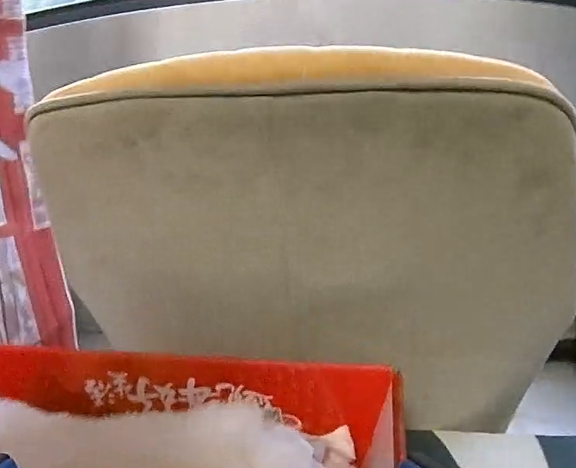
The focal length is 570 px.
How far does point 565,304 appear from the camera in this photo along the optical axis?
1.471 feet

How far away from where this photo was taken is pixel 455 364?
45.3 centimetres

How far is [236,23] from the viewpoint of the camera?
151.3 centimetres

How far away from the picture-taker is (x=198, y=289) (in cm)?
43.3

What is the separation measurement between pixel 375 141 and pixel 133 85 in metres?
0.154

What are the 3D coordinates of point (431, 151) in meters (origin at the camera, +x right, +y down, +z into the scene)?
(0.088, -0.052, 0.343)

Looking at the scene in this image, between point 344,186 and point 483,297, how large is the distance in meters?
0.144

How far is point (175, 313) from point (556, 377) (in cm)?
129.9

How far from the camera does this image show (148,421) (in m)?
0.286

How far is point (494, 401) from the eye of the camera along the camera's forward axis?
492 mm

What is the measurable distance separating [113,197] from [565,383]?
53.81 inches

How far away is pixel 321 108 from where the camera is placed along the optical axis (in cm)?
33.3

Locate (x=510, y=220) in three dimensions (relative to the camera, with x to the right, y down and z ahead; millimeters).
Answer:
(153, -13, 376)

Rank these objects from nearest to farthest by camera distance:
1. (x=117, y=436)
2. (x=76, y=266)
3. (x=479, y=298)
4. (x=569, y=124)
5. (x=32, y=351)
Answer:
1. (x=117, y=436)
2. (x=569, y=124)
3. (x=32, y=351)
4. (x=479, y=298)
5. (x=76, y=266)

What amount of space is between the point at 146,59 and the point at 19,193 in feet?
2.786

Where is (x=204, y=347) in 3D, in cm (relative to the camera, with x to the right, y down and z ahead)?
(-6.9, 9.4, 46.7)

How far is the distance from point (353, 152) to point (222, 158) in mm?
82

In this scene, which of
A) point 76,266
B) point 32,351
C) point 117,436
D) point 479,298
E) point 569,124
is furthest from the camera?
point 76,266

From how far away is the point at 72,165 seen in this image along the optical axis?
1.307ft

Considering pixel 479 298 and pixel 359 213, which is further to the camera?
pixel 479 298

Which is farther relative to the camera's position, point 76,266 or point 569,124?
point 76,266

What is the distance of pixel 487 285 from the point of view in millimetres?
410

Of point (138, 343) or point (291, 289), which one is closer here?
point (291, 289)
